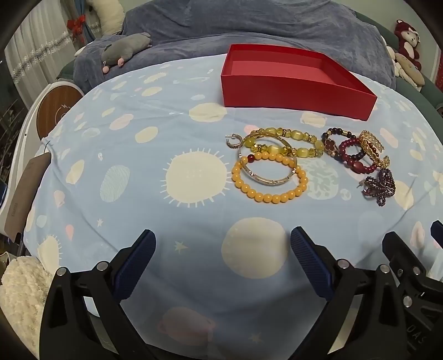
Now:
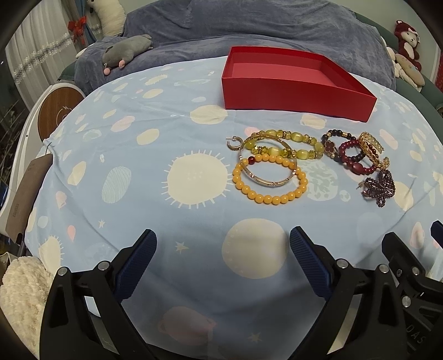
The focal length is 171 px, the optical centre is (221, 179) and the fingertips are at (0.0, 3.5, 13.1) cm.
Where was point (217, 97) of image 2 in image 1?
[216, 95]
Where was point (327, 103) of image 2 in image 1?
[328, 102]
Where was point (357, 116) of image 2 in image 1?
[357, 115]
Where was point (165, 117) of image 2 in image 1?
[163, 115]
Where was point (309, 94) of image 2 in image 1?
[307, 91]
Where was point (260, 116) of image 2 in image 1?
[260, 114]
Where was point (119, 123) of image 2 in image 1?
[118, 121]
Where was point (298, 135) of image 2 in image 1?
[298, 133]
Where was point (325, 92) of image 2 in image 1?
[325, 91]
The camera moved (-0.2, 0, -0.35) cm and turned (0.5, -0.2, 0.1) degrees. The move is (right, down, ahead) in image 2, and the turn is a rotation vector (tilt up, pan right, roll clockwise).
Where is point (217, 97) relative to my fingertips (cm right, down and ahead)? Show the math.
Match in image 1: (216, 95)
Lens distortion: small
With the camera's turn undone = (216, 95) rotated by (-0.5, 0.2, -0.1) degrees = (216, 97)
Disparity in x = 216 - 217 = -1 px, too small to triangulate
Depth ~ 24.9 cm
Right of the camera ~ -0.7 cm
Down from the camera ~ -13.0 cm
Offset = (right, down, depth) - fingertips = (-0.7, -13.0, 24.9) - (0.0, 3.5, 13.1) = (-0.7, -16.5, 11.8) cm
Between the fingers? no
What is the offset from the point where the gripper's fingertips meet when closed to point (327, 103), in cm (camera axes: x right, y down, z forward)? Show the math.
Match in image 1: (328, 102)
Lens distortion: too large to triangulate
Depth ~ 18.8 cm
Right of the camera ~ 14.9 cm
Down from the camera ~ -10.6 cm
Offset = (right, down, depth) - fingertips = (14.9, -10.6, 18.8) - (0.0, 3.5, 13.1) = (14.9, -14.1, 5.7) cm
Between the fingers? no
